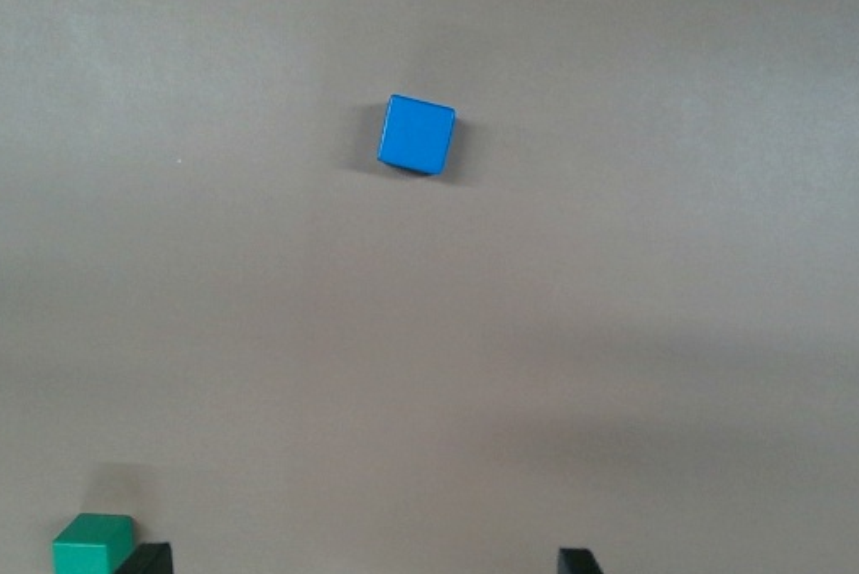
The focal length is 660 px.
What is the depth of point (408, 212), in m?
0.544
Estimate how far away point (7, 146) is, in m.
0.530
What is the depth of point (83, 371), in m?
0.575
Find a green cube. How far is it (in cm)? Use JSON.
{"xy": [93, 544], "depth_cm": 56.2}
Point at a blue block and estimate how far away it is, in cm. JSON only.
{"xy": [416, 132], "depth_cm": 48.2}
